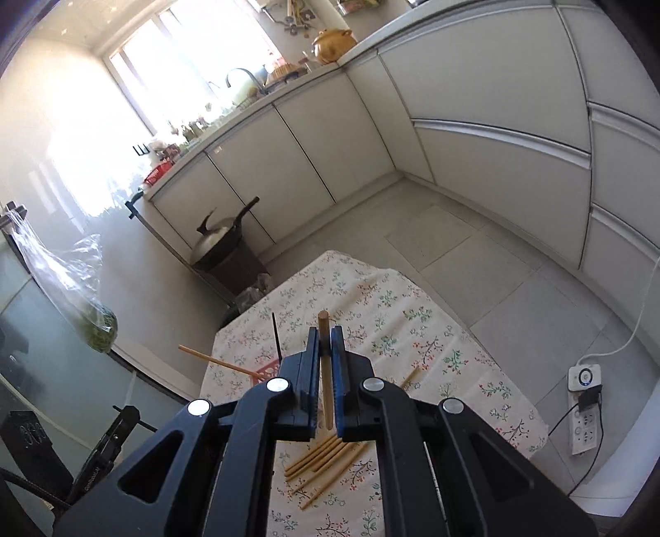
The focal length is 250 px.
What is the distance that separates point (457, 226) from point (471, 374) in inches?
29.49

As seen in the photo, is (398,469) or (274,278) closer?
(398,469)

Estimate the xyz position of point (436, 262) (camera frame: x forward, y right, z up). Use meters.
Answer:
(0.848, 0.392, 0.041)

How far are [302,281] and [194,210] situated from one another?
87.3 centimetres

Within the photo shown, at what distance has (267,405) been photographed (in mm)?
69

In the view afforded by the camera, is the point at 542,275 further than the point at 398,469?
Yes

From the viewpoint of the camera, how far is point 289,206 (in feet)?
4.317

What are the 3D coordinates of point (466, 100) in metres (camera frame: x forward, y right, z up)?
(0.496, 0.383, 0.471)

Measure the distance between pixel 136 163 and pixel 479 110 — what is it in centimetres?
164.8

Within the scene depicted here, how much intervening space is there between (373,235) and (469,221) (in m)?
0.443

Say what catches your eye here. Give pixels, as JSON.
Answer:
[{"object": "white power strip", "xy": [583, 413]}]

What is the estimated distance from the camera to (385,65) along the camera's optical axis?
0.688 metres

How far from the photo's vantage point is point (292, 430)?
66 mm

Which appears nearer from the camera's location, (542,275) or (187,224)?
(542,275)

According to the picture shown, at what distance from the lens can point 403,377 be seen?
0.367 metres

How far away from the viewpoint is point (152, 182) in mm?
1086

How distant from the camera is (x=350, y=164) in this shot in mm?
1265

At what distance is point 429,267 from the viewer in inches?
33.50
